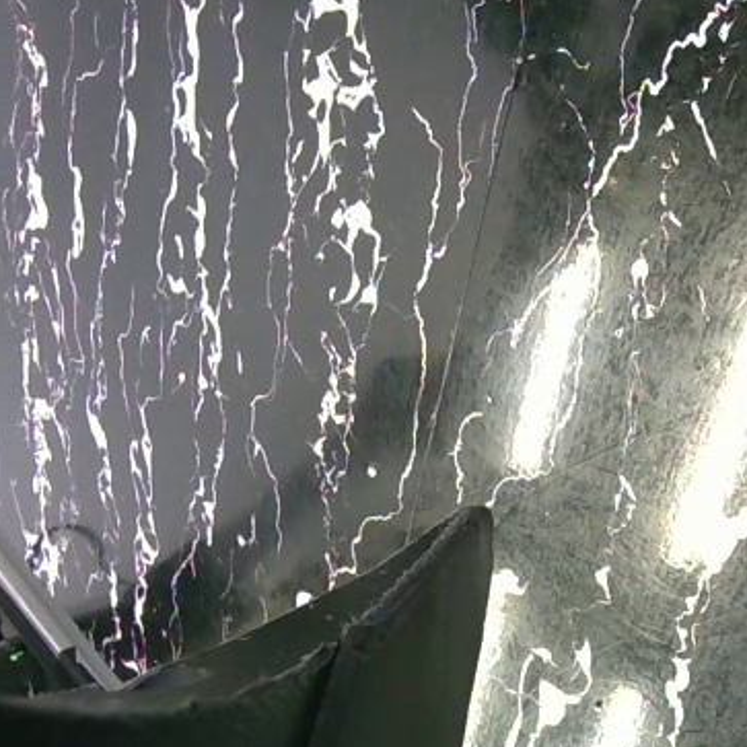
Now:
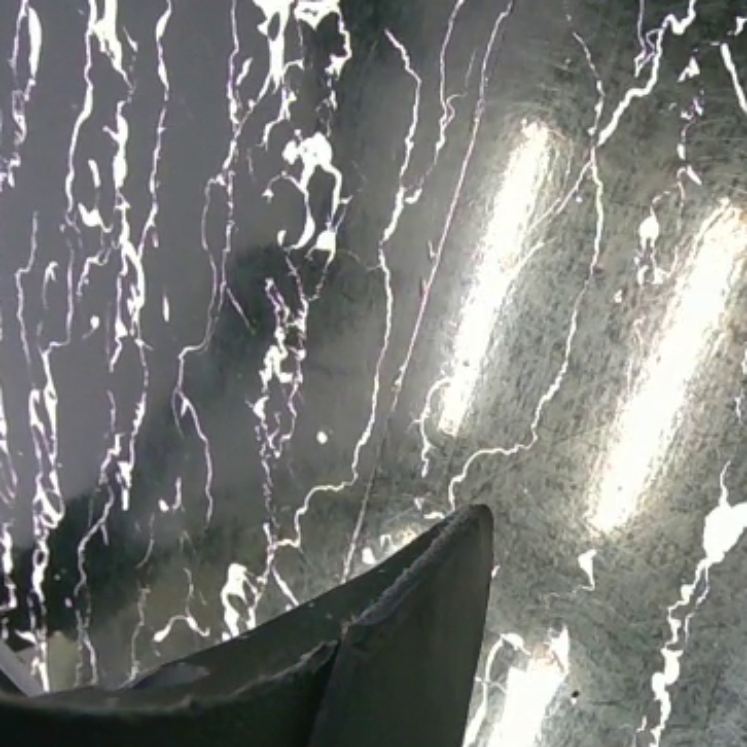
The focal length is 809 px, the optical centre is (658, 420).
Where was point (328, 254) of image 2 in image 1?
[371, 306]
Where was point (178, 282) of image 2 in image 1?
[248, 339]
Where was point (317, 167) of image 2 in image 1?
[360, 231]
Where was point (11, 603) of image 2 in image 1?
[117, 635]
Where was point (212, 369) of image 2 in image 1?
[279, 415]
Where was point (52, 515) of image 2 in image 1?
[149, 553]
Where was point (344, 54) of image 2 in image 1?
[379, 131]
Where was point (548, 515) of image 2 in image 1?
[566, 535]
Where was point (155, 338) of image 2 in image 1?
[231, 389]
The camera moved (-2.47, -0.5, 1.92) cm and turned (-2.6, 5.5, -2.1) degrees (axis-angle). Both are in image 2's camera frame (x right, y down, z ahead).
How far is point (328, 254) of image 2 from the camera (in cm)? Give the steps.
In image 1: (371, 306)
Lens distortion: small
Corrected for the turn = (371, 306) rotated by (2.6, -5.5, 2.1) degrees = (283, 250)
Shift in x = 283 − 328 = -45 px
Pixels from centre = 283 − 658 = -375 px
Depth = (focal length × move right − pixels from centre × move ahead) / shift = (809 × (-2.47) − (-375) × 1.92) / (-45) = (-1998.23 − (-720)) / (-45) = -1278.23 / (-45) = 28.4 cm
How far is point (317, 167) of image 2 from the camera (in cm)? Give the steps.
In image 1: (360, 231)
Lens distortion: small
Corrected for the turn = (360, 231) rotated by (2.6, -5.5, 2.1) degrees = (272, 170)
Shift in x = 272 − 317 = -45 px
Pixels from centre = 272 − 658 = -386 px
Depth = (focal length × move right − pixels from centre × move ahead) / shift = (809 × (-2.47) − (-386) × 1.92) / (-45) = (-1998.23 − (-741.12)) / (-45) = -1257.11 / (-45) = 27.9 cm
